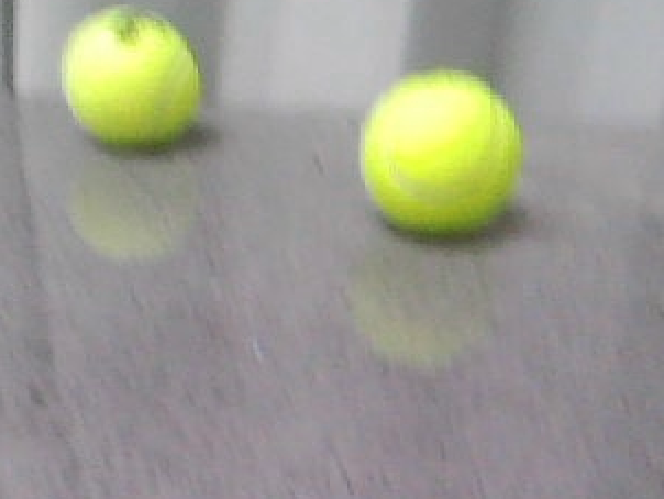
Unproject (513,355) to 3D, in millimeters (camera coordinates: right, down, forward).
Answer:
(60, 35, 361)

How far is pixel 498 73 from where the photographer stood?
26.24 inches

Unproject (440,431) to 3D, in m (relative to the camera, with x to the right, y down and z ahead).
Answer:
(0.031, 0.053, 0.311)

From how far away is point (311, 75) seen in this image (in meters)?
0.647

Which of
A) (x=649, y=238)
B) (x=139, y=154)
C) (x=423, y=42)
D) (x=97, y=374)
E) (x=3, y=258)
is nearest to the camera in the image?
(x=97, y=374)

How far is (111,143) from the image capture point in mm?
553

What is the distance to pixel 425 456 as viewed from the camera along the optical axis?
29.9 centimetres

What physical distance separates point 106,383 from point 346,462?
0.081 meters

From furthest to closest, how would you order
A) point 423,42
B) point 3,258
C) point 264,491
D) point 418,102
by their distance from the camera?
point 423,42, point 418,102, point 3,258, point 264,491

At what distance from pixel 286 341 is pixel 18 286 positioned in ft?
0.336

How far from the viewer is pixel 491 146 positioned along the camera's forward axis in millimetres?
440

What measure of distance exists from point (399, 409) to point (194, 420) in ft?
0.201

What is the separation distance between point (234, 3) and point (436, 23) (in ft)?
0.383

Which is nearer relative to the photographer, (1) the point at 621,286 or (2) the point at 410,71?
(1) the point at 621,286

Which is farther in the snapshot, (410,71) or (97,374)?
(410,71)

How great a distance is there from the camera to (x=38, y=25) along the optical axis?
2.052ft

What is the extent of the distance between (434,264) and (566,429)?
124 mm

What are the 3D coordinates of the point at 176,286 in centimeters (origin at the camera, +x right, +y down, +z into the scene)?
(-5.7, 1.4, 39.3)

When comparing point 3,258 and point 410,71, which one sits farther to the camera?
point 410,71

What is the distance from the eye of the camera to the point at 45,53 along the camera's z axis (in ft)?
2.079

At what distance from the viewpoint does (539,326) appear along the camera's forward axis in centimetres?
38.2

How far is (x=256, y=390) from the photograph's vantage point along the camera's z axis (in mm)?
327

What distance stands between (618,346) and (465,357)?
0.056m
